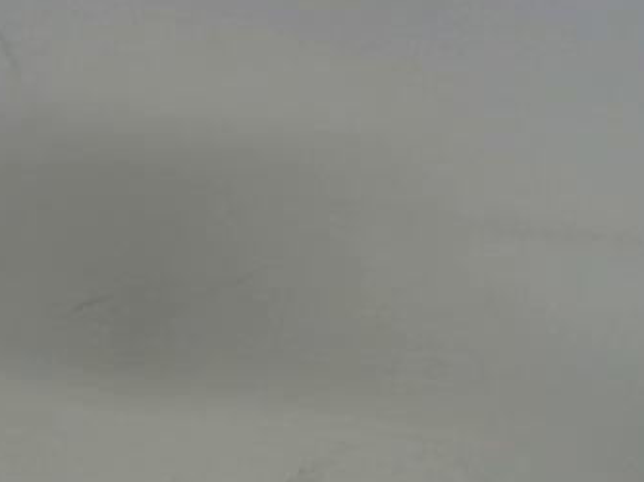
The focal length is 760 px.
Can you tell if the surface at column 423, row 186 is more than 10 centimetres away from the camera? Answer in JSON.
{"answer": true}

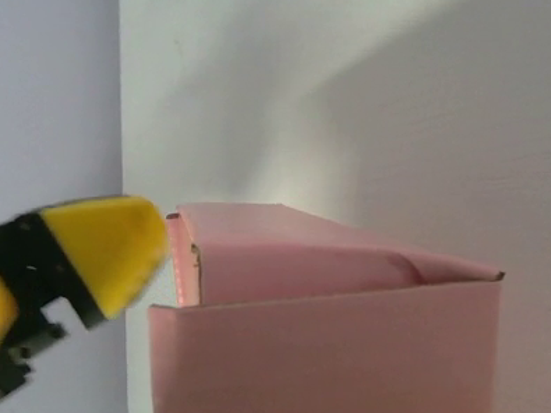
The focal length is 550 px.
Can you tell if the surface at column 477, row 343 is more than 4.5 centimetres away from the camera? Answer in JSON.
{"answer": true}

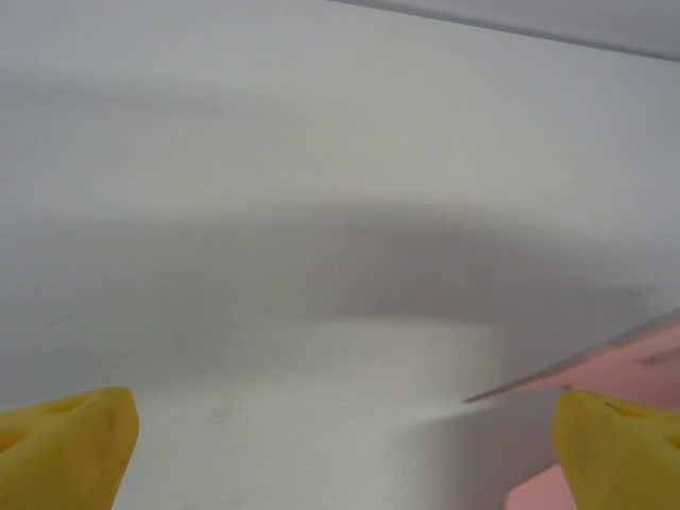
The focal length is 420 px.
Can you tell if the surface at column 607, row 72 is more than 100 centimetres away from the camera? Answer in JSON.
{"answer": false}

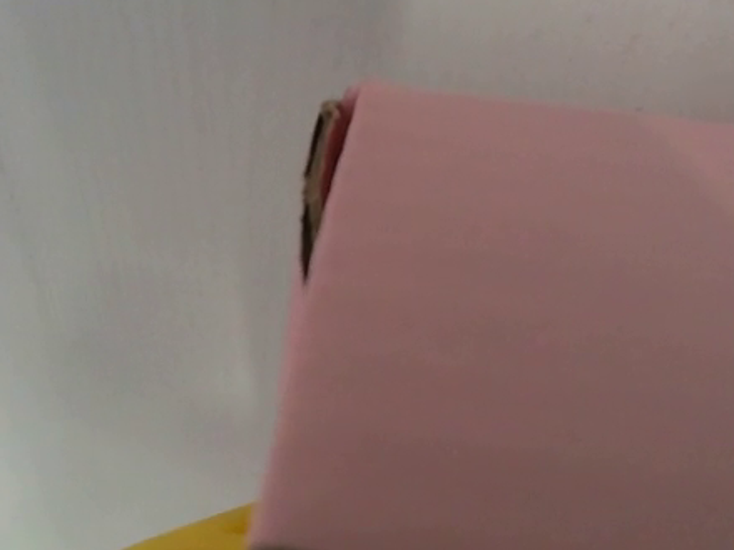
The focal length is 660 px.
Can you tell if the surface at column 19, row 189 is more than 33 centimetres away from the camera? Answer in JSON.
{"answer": false}

